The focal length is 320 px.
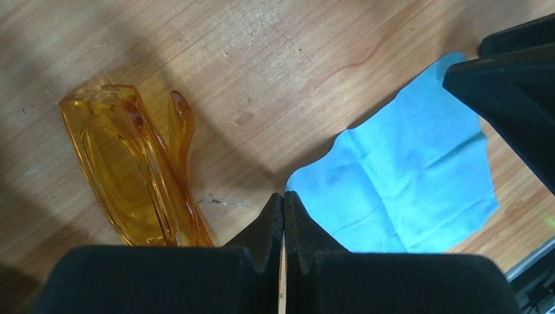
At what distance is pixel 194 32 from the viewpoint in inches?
4.66

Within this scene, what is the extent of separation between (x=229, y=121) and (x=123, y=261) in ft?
0.35

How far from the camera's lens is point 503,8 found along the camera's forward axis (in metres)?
0.15

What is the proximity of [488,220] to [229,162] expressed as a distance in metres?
0.20

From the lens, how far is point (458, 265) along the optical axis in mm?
32

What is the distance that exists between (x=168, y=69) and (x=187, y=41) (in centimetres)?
1.2

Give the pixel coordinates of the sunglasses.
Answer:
[136,174]

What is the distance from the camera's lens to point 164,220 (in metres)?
0.11

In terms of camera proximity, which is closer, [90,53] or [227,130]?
[90,53]

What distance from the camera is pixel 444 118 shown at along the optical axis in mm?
173

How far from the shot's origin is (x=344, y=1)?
0.425 ft

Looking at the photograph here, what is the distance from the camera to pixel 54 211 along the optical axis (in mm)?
131

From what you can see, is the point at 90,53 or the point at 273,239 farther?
the point at 90,53

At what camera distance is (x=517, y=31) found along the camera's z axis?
138mm

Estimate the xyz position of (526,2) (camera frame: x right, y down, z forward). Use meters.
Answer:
(0.126, -0.078, 0.157)

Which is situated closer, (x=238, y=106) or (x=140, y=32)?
(x=140, y=32)

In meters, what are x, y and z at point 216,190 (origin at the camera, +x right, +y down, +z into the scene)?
(-0.028, 0.015, 0.150)

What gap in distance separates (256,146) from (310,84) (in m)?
0.04
